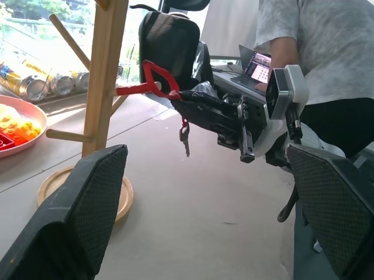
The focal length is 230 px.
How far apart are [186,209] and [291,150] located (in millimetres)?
309

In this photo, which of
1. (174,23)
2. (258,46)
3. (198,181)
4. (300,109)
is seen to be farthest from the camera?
(174,23)

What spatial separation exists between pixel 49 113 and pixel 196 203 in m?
0.380

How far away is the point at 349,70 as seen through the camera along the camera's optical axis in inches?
28.24

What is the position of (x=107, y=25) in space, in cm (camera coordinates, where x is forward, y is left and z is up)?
(21.9, 7.6, 11.1)

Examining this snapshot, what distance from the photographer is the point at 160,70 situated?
9.63 inches

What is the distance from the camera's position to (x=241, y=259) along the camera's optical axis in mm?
331

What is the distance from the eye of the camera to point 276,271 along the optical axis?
33.0 cm

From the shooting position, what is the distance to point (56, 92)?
540 millimetres

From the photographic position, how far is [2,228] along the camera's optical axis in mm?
273

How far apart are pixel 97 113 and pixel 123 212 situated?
0.491ft

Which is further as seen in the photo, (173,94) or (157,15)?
(157,15)

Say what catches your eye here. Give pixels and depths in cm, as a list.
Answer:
- person (327,53): 73.7 cm
- small silver key (184,134): 27.5 cm

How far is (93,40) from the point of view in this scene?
228mm

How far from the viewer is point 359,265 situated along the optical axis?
0.207ft

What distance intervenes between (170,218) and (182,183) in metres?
0.091

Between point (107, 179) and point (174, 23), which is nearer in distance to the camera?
point (107, 179)

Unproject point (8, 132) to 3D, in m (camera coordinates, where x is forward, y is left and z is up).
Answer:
(0.376, 0.295, 0.015)
